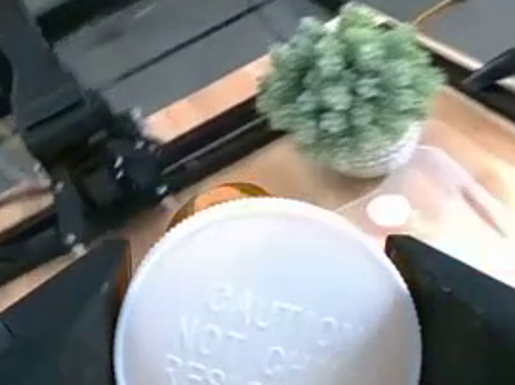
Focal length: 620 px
(1) Tell me how wide the green plant at column 350, row 86 is. Measure in cm.
Solution: 13.6 centimeters
(2) Which is closer to where the photo was taken from, the white round cap at column 267, row 336 or the green plant at column 350, row 86?
Solution: the white round cap
(3) distance from the green plant at column 350, row 86 to the white round cap at column 267, row 336 in cm?
Solution: 43.1 centimeters
